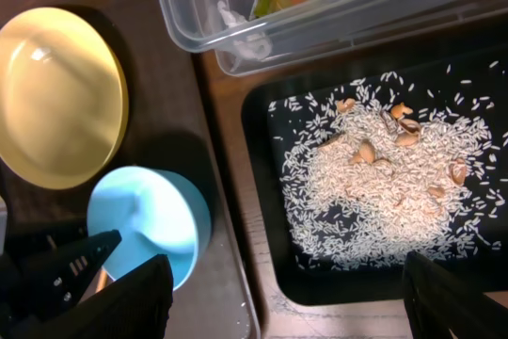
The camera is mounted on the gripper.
How would the gripper need to translate, in its own coordinates, for its tips to touch the yellow plate at x=55, y=89, in millimetres? Roughly is fine. Answer: left 251 / up 11 / forward 264
How far does the arm still need to advance before the fingertips are even with the brown tray at x=167, y=140, in millimetres? Roughly is fine. Answer: 220
In order to align with the brown tray at x=167, y=140, should the arm translate left or right? Answer: left
